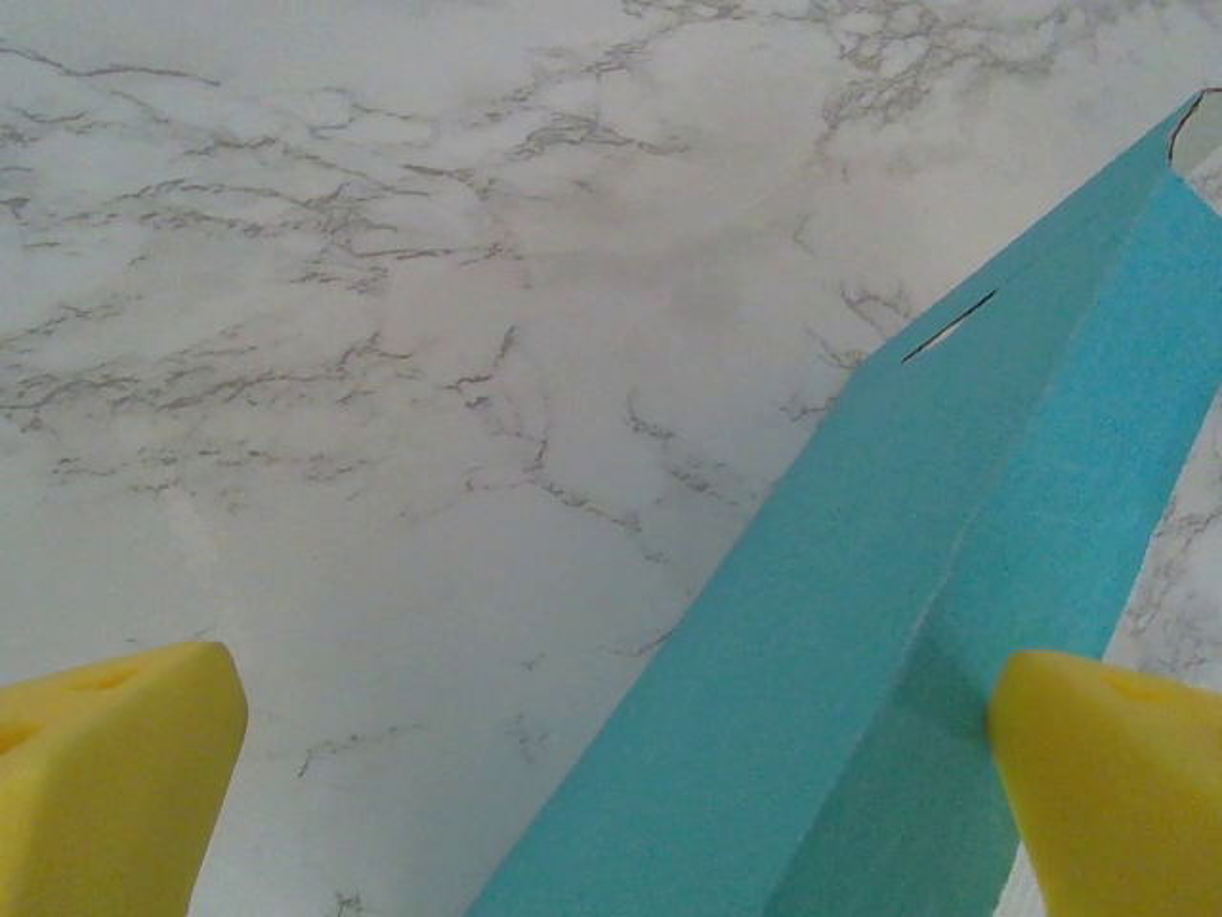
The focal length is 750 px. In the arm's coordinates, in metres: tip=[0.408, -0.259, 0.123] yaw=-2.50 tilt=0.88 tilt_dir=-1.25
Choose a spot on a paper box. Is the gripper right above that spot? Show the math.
Paper box: pixel (791, 765)
Going straight down, the gripper lands at: (466, 689)
Gap right in the image: about 0.026 m
Gap up in the image: about -0.009 m
Image right, in the arm's axes = (cos(yaw), sin(yaw)) = (cos(-2.50), sin(-2.50)) = (-0.801, -0.598)
Image up, in the arm's axes = (-sin(yaw), cos(yaw)) = (0.598, -0.801)
Move = gap right * image right + gap up * image up = 0.026 * (-0.801, -0.598) + (-0.009) * (0.598, -0.801) = (-0.026, -0.008) m
Target = tip + move = (0.408, -0.259) + (-0.026, -0.008) = (0.382, -0.267) m
Distance to move = sqrt((-0.026)^2 + (-0.008)^2) = 0.027 m
Lined up (within 0.02 m)? 0.027 >= 0.02, so no
